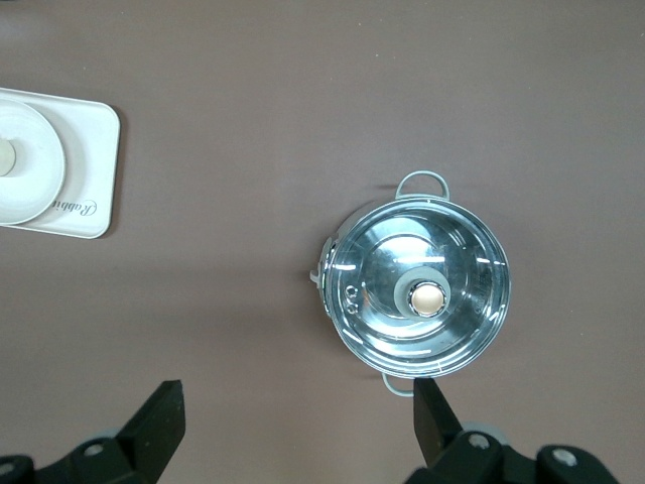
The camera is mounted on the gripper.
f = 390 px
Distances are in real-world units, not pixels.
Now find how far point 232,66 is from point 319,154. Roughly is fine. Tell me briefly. My estimate is 0.20 m.
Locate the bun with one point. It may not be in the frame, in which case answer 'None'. None
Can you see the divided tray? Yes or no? no
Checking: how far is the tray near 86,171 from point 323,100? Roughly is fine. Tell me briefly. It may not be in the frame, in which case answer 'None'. approx 0.40 m
